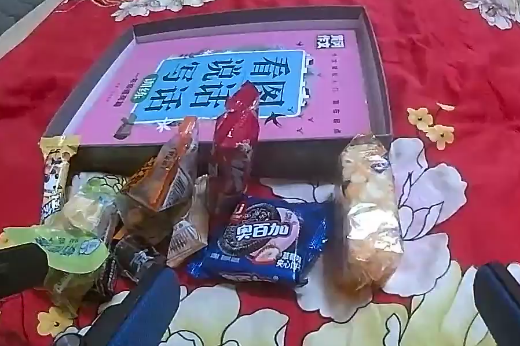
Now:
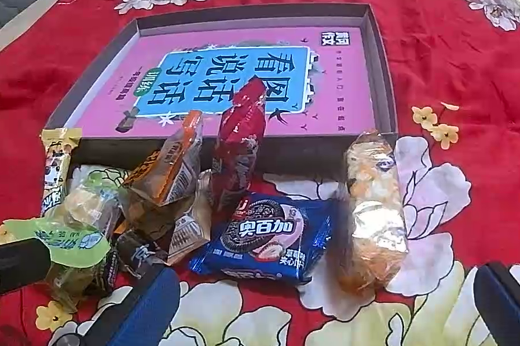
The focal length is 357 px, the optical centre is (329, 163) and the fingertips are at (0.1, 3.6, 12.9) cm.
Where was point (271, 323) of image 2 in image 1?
[269, 325]
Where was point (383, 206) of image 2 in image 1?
[377, 207]
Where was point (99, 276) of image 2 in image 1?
[99, 281]
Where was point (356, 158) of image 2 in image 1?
[351, 160]
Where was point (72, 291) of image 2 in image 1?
[72, 297]
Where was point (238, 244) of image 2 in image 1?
[235, 248]
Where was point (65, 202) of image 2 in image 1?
[64, 209]
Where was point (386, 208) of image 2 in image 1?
[381, 209]
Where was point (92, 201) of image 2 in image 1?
[91, 207]
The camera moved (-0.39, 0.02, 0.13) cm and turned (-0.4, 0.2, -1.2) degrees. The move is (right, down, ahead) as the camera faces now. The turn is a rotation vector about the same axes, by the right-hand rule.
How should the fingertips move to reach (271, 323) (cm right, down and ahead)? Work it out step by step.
Match in image 1: (269, 325)
Lens distortion: too large to triangulate
Depth by eye ~ 17.7 cm
Right of the camera ~ -3.1 cm
Down from the camera ~ 8.6 cm
From the fingertips = (right, down, depth) - fingertips = (-3.1, 8.6, 17.7) - (0.1, 3.6, 12.9) = (-3.2, 5.0, 4.8) cm
Would closing now pinch that exact spot? no
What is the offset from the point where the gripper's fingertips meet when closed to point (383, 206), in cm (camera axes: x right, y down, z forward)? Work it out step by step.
Match in image 1: (377, 207)
Lens distortion: small
With the camera's turn undone = (377, 207) rotated by (0.4, -0.2, 1.2) degrees = (375, 205)
Shift in x = 375 - 383 = -8 px, too small to triangulate
Depth by eye ~ 18.6 cm
Right of the camera = (x - centre x) * depth / focal length = (383 - 329) * 18.6 / 357 = 2.8 cm
Down from the camera = (y - centre y) * depth / focal length = (206 - 163) * 18.6 / 357 = 2.2 cm
From the fingertips = (right, down, depth) - fingertips = (2.8, 2.2, 18.6) - (0.1, 3.6, 12.9) = (2.7, -1.4, 5.7) cm
Would closing now pinch that exact spot? no
